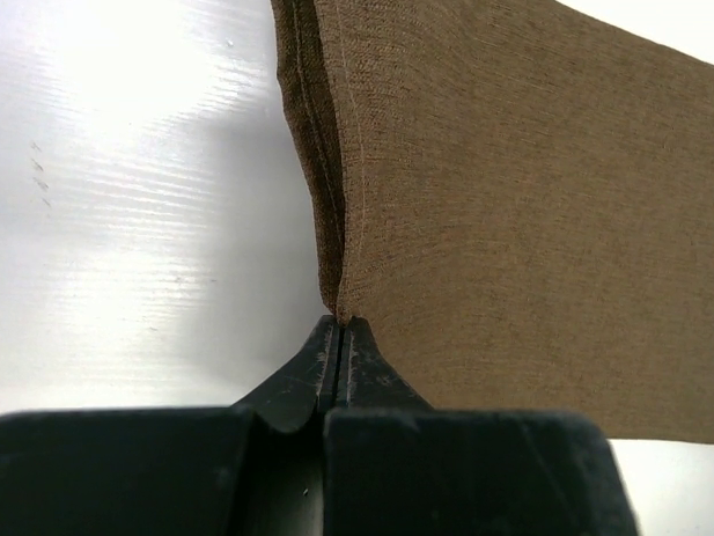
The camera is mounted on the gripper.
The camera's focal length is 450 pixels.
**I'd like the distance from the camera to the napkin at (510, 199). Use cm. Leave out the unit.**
23.0

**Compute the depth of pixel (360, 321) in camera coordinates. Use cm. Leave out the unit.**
13.5

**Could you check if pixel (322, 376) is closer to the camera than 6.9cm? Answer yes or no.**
no

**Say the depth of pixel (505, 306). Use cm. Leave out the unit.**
24.0

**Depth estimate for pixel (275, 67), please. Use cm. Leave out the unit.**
20.0

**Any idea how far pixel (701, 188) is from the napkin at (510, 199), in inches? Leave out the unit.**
5.2

